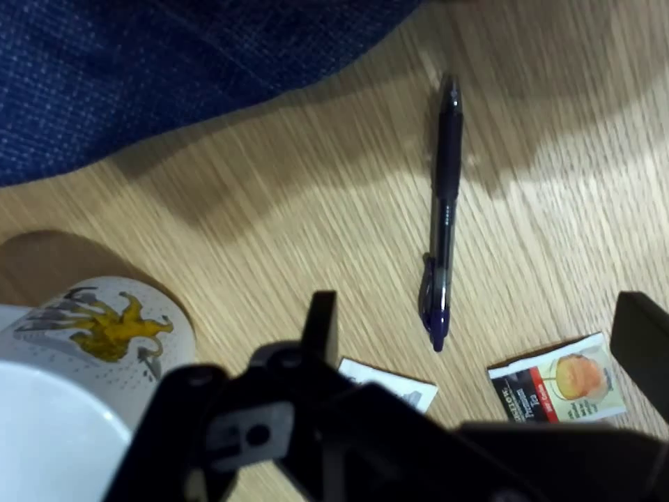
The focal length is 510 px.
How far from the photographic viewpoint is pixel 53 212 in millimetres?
269

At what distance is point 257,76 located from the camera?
0.21 m

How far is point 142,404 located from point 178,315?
2.48 inches

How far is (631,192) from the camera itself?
0.743 ft

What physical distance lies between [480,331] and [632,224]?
0.09 meters

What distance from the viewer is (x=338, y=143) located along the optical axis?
9.27 inches

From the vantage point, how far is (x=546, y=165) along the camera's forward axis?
0.23 metres

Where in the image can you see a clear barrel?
(444, 207)

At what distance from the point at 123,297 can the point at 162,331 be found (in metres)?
0.03

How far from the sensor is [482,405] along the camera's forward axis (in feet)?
0.94

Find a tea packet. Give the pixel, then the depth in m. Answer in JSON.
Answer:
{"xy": [557, 383], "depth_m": 0.271}

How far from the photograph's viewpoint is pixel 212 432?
97mm

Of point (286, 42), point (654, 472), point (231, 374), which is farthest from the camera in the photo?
point (231, 374)

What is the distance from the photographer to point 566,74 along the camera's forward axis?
8.26 inches

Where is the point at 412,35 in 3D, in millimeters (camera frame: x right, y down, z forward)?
(33, -90, 212)

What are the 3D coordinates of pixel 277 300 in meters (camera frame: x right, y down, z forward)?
(-0.030, 0.026, 0.275)

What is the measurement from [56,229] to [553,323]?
26.0cm

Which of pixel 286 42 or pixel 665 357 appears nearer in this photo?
pixel 665 357

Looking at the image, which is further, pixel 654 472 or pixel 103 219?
pixel 103 219
